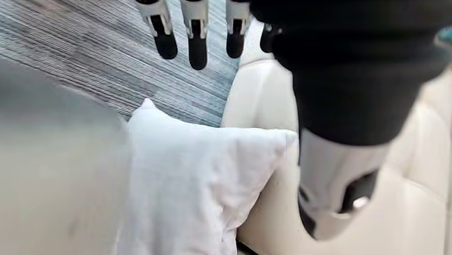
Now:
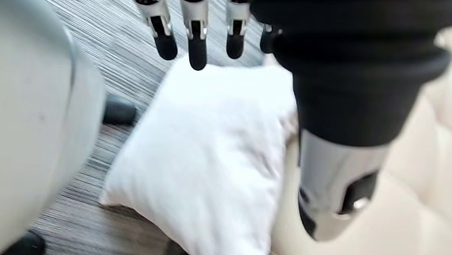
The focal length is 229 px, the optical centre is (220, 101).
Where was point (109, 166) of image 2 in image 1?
hidden
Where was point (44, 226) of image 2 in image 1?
hidden
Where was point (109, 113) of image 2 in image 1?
hidden
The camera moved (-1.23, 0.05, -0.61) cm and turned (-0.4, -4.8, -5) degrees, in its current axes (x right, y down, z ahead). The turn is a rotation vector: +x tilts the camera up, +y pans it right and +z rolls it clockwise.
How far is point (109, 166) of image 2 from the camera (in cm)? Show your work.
In image 1: hidden, so can't triangulate
Depth by eye ~ 54.9 cm
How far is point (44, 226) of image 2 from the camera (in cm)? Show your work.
In image 1: hidden, so can't triangulate
Depth by eye ~ 48.2 cm
